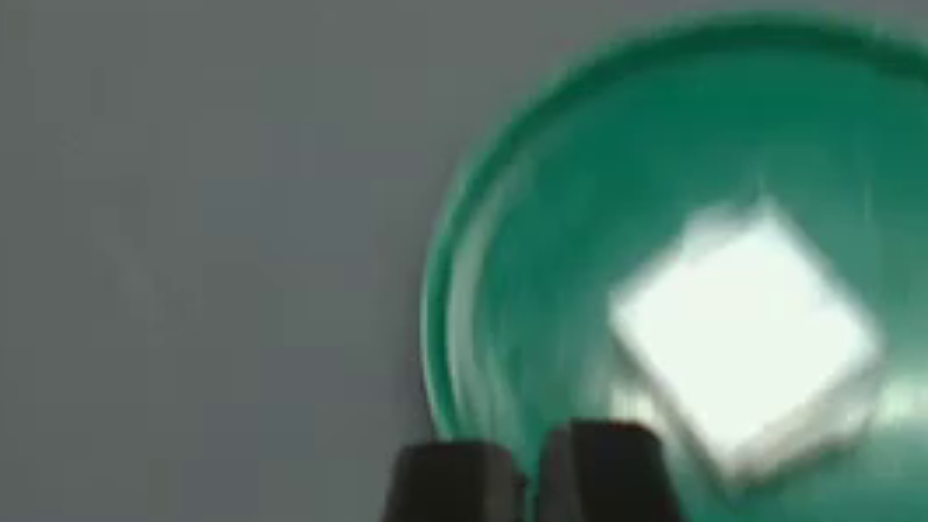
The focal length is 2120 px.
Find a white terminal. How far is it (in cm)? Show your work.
Position in the image: (744, 327)
Endpoints: (674, 245), (835, 443)
Size in pixels = sqrt((835 - 674)^2 + (443 - 245)^2) = 255 px
Actual size: about 3.1 cm
Distance from the camera = focal length * actual size / size in pixels = 2120 * 3.1 / 255 = 25.8 cm
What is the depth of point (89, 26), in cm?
30.2
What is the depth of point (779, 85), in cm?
27.7
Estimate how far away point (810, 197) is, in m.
0.27
